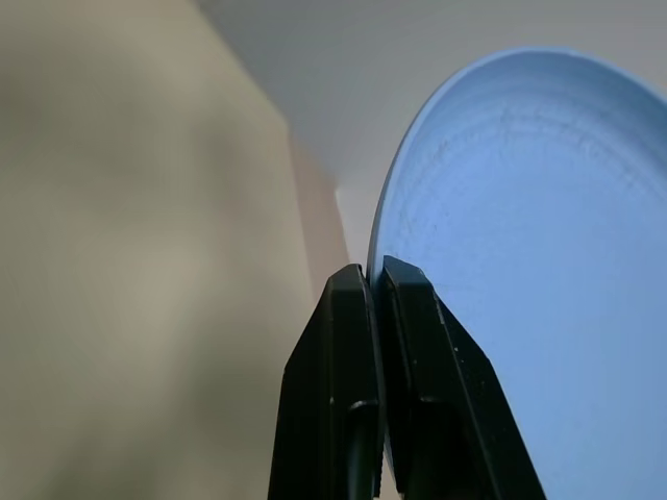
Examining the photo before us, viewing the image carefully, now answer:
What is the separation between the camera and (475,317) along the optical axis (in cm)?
12.4

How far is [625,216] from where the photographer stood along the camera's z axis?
0.535 ft

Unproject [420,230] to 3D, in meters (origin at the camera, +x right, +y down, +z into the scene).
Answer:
(0.027, -0.005, 0.122)

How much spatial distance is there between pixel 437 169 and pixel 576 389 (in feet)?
0.270

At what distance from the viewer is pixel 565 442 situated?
0.390ft

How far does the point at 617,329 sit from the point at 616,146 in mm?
71

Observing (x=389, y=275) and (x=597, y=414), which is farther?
(x=597, y=414)

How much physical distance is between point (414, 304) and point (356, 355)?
0.050 ft

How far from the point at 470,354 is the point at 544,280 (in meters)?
0.086

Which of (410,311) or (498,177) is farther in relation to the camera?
(498,177)

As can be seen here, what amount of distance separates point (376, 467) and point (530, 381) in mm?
84

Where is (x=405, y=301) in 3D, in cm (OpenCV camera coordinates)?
(1.4, 0.9, 7.4)

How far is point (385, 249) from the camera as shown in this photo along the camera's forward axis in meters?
0.091

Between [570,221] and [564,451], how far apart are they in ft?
0.255

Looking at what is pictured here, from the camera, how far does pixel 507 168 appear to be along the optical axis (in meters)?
0.142

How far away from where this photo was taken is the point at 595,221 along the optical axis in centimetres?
15.5

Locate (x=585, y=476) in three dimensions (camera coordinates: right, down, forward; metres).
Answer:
(0.073, 0.065, 0.116)

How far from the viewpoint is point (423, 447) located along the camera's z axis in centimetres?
6.1

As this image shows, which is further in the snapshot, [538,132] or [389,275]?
[538,132]

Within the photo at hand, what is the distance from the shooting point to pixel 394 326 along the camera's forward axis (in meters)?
0.072

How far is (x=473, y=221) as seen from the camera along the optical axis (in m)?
0.134
